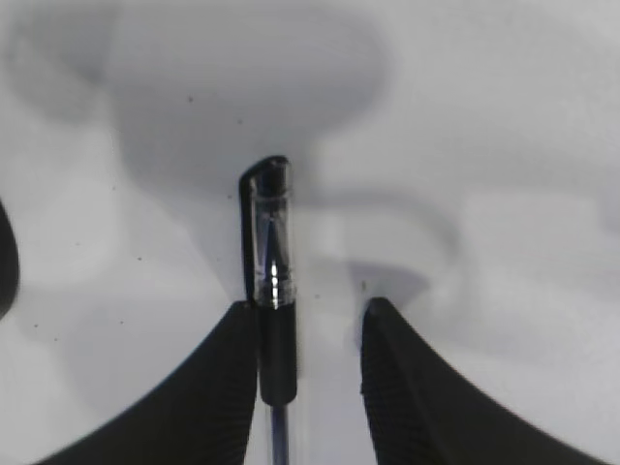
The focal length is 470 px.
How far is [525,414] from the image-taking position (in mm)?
114

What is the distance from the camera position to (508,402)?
0.375ft

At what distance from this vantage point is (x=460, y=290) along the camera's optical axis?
10.6cm

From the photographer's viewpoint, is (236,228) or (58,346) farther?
(58,346)

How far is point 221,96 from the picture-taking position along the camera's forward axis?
104mm

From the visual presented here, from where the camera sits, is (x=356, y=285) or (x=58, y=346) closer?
(x=356, y=285)

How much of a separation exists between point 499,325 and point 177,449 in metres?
0.075

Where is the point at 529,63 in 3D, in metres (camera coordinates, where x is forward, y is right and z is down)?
(0.086, 0.039, -0.027)

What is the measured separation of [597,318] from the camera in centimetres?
10.0

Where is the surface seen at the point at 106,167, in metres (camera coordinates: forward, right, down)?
(0.119, -0.051, -0.012)

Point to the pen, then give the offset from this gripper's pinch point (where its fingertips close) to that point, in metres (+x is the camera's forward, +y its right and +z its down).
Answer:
[270, 292], offset (-0.011, -0.008, -0.007)

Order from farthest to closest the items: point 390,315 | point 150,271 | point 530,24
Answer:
point 150,271 > point 390,315 > point 530,24

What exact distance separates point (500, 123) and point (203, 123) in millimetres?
62

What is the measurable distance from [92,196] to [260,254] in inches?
1.97

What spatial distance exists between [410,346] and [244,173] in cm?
5.1

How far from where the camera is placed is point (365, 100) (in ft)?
0.315

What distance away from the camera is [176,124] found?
109 mm

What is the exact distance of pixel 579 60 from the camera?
3.29 inches
